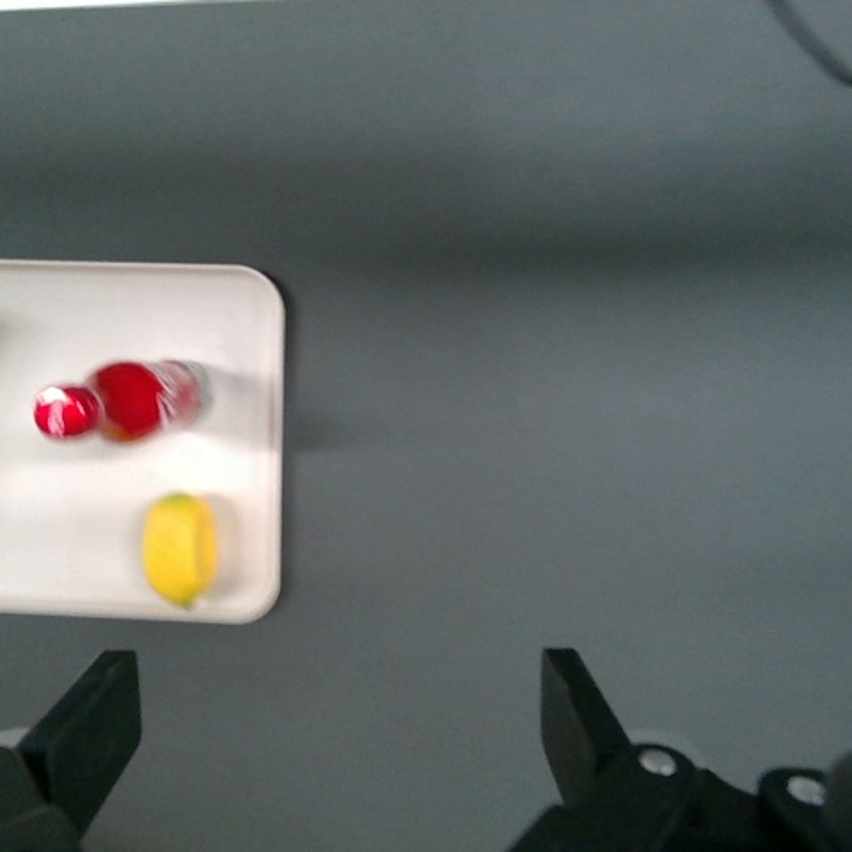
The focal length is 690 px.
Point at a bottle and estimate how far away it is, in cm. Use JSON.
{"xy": [128, 400], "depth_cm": 39.3}
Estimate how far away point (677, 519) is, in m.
0.524
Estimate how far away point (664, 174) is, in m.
0.508
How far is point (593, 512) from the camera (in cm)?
52.4
